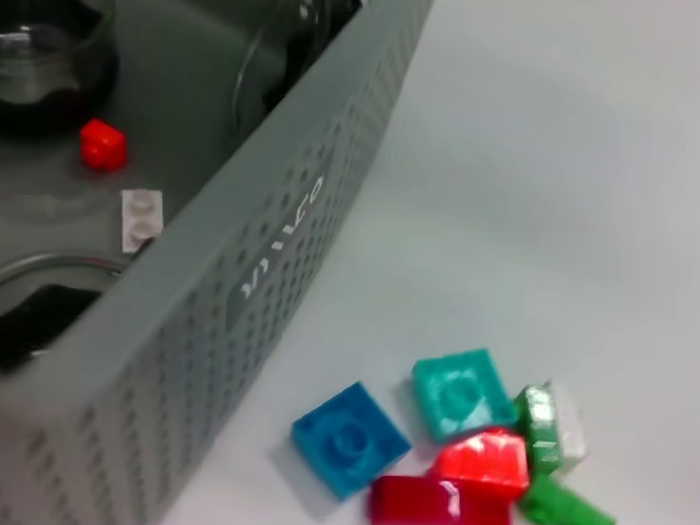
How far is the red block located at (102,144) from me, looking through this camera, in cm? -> 32.1
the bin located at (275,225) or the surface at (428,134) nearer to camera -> bin located at (275,225)
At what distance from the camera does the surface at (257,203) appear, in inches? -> 5.7
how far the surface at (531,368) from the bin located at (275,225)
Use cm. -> 16.5
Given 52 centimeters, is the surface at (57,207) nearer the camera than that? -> yes
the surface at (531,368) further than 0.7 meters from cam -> no
